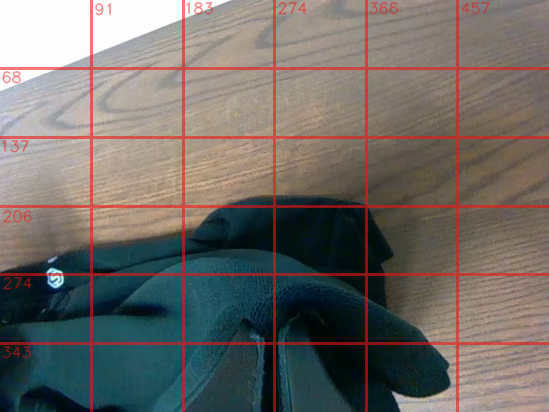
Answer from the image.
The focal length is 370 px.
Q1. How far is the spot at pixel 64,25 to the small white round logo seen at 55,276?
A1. 350mm

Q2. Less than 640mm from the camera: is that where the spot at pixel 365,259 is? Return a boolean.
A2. true

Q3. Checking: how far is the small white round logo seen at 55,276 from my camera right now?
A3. 413mm

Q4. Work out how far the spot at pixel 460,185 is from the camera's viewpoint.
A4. 321mm

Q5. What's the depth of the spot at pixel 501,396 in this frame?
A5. 265mm

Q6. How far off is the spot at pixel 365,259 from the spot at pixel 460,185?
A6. 104mm

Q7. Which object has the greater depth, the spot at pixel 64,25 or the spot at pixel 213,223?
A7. the spot at pixel 64,25

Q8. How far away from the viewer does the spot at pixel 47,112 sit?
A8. 550mm

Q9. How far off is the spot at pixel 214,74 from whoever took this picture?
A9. 460mm

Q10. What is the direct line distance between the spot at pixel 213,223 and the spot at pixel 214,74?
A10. 201mm

